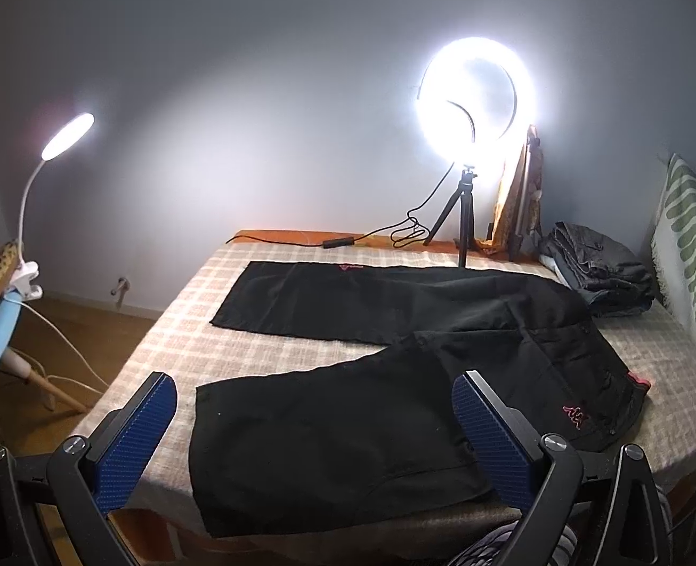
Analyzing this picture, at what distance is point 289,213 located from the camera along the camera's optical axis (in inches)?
30.63

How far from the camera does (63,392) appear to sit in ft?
1.854

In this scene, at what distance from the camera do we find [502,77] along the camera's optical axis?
1.704 feet

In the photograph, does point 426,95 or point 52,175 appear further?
point 52,175

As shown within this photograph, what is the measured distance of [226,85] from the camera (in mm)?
611

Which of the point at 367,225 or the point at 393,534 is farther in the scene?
the point at 367,225

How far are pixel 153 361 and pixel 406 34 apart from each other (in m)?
0.770

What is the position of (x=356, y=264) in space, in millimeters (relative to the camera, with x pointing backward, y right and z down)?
(-650, 18, -37)

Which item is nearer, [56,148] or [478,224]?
[56,148]

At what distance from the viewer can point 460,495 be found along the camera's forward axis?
253 millimetres

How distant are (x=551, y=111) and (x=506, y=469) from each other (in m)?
0.834

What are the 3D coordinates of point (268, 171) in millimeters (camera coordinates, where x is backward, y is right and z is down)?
(-723, -184, -262)

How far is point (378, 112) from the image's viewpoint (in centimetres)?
64.3

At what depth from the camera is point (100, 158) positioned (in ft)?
2.276

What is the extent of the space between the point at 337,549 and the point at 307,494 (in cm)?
7.6

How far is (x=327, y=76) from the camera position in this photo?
1.979 feet

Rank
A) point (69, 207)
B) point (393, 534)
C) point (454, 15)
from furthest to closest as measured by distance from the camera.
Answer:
point (69, 207)
point (454, 15)
point (393, 534)

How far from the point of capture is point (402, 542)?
0.241 m

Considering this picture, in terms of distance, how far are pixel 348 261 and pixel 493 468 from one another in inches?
23.22

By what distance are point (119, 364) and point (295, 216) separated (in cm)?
69.5

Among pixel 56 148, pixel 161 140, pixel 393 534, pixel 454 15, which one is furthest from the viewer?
pixel 161 140

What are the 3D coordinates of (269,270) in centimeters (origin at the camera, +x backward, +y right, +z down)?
(-61.2, -14.9, -2.4)

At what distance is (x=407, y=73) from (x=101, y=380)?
1121 mm
